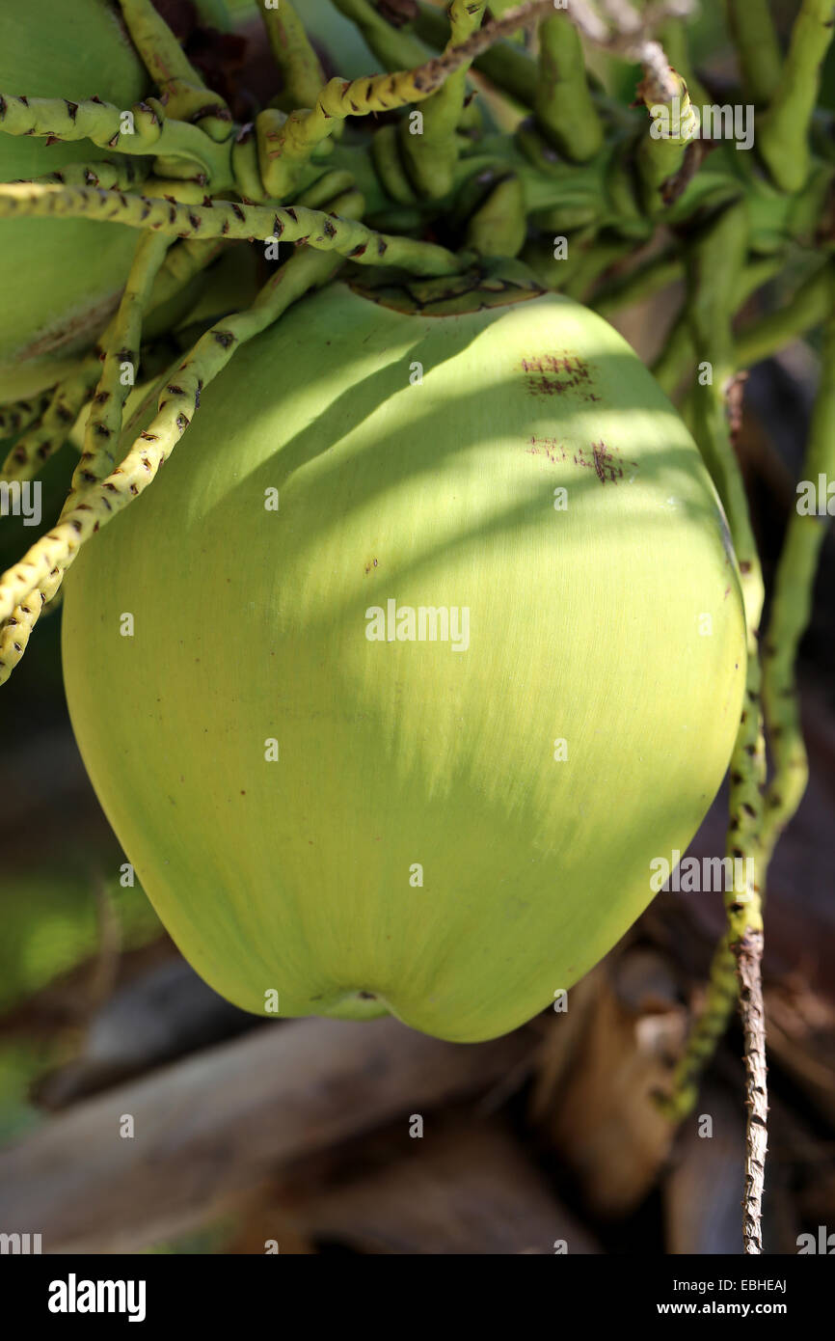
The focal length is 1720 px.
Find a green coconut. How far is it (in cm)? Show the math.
Pixel: (412, 659)
Opposite edges: (309, 1013), (514, 305)
Apparent span = √((514 - 309)² + (1013 - 305)²) = 737 px
Physical span ≈ 20.7 cm
Depth = focal length × physical span / apparent span = 1720 × 20.7 / 737 = 48.3 cm
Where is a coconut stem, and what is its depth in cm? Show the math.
Pixel: (752, 743)
Opposite edges: (728, 212), (752, 1250)
Apparent span = √((752 - 728)² + (1250 - 212)²) = 1038 px
Physical span ≈ 33.5 cm
Depth = focal length × physical span / apparent span = 1720 × 33.5 / 1038 = 55.5 cm
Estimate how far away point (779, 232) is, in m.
0.607
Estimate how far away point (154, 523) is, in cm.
49.2
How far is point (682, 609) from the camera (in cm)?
48.8
